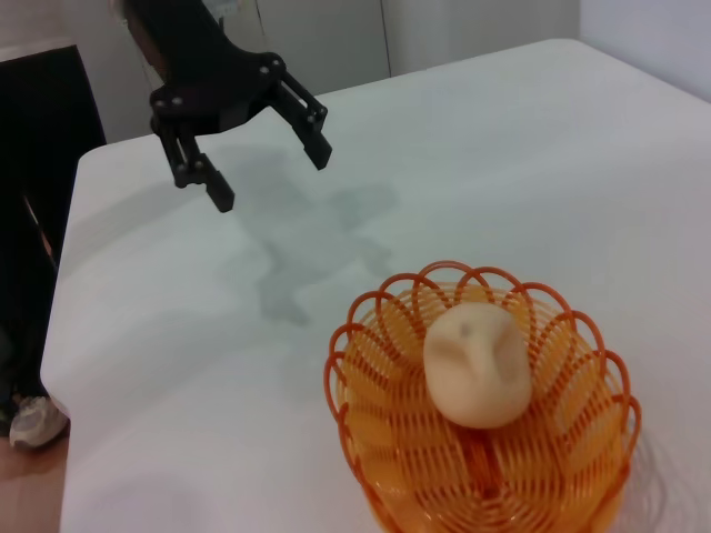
Out of the surface at <451, 152> and the surface at <60, 324>, which one is the farther away?
The surface at <451, 152>
how far between the surface at <232, 383> and the surface at <67, 311>
No need to be exact. Say it as you would aloud.
Sixteen centimetres
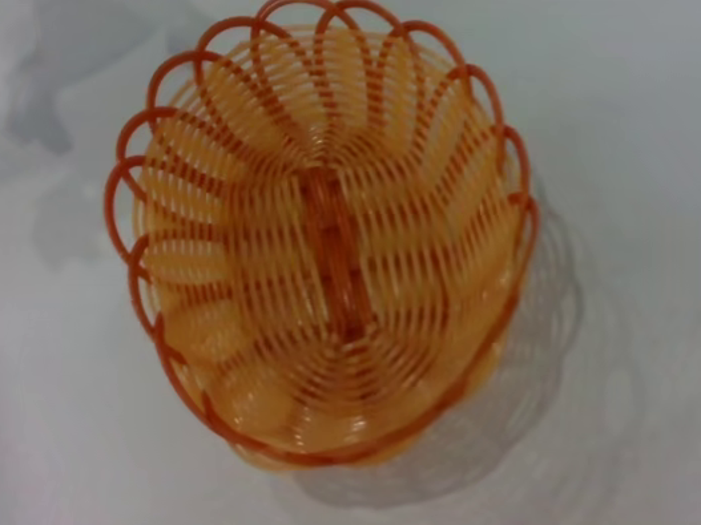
how far between the surface at <96, 265> and the surface at <289, 495>
No need to be exact. Say it as you would aloud.
Thirteen centimetres
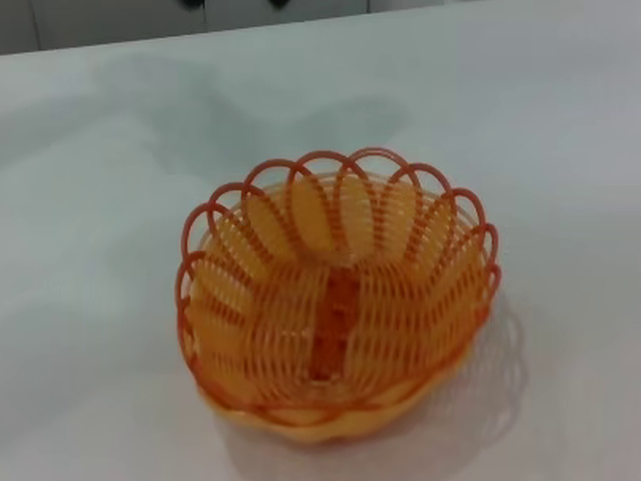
how far between the surface at <314, 475> and the surface at <514, 399>
No need to be exact. Say it as you would aloud.
Nine centimetres
